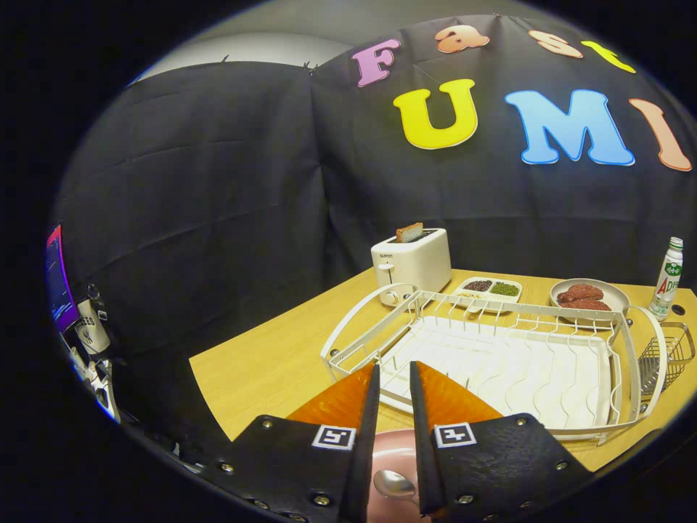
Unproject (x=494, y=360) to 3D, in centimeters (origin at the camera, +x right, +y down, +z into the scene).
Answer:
(21.5, 17.6, 28.4)

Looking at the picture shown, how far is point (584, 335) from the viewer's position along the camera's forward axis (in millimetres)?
243

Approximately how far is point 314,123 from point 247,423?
1224 mm

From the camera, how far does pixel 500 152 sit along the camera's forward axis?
528 millimetres

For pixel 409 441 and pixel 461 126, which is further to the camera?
pixel 461 126

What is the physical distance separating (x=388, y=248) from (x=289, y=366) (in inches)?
13.64

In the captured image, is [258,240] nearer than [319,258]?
Yes

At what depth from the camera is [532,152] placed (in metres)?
0.455

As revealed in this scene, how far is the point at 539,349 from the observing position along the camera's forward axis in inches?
10.40

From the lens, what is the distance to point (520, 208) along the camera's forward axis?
0.540 metres

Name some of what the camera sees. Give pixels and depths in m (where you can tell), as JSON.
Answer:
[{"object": "bottle", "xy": [667, 278]}, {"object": "wire basket", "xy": [674, 359]}, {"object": "spoon", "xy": [393, 483]}, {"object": "white toaster", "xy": [412, 267], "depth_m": 0.480}, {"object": "pink plate", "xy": [388, 454]}, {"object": "desk", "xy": [265, 371], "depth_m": 0.396}]

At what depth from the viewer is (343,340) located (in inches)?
17.98

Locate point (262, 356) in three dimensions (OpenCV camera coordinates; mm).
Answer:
(-195, 226, 454)

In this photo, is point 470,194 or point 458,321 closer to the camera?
point 458,321

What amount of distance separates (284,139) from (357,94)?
0.387m

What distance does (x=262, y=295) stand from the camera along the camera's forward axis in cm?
90.9

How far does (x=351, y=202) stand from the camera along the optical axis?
98.1 centimetres

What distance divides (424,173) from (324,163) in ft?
1.651
